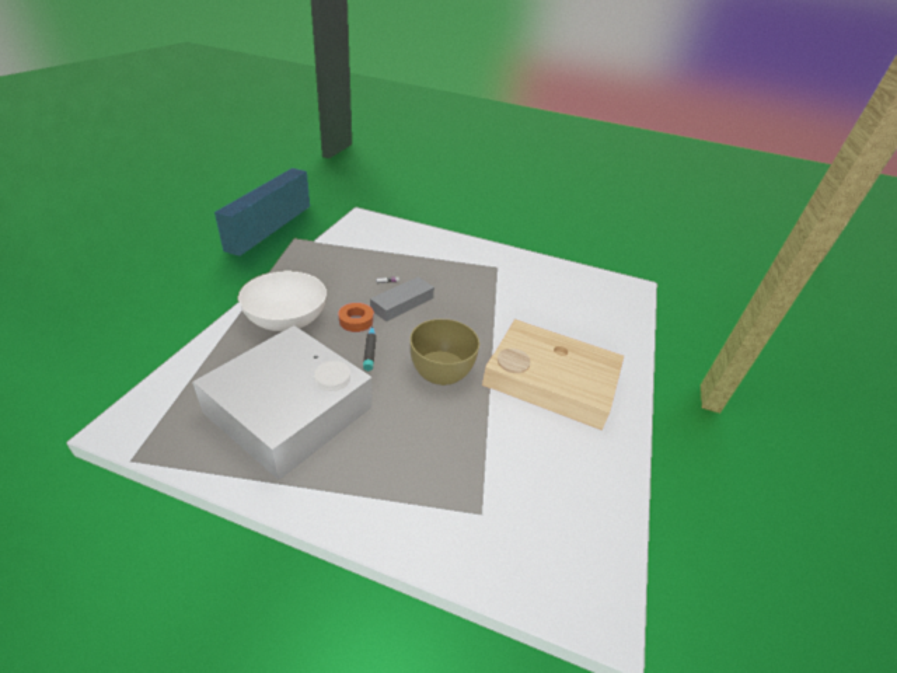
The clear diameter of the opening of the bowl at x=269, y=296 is 5.3 in.
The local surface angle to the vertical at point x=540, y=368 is 90°.
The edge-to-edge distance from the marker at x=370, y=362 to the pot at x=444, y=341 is 2.3 in.
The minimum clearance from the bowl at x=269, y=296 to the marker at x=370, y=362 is 3.3 in.
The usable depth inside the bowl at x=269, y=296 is 1.7 in.
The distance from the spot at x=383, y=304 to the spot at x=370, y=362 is 5.4 in.
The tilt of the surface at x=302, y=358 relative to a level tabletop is 0°.
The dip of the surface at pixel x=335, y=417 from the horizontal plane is 90°.
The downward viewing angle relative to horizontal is 39°.
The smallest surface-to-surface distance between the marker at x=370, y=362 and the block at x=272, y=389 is 1.7 in.
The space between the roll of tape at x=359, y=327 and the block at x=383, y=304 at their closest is 0.4 in.
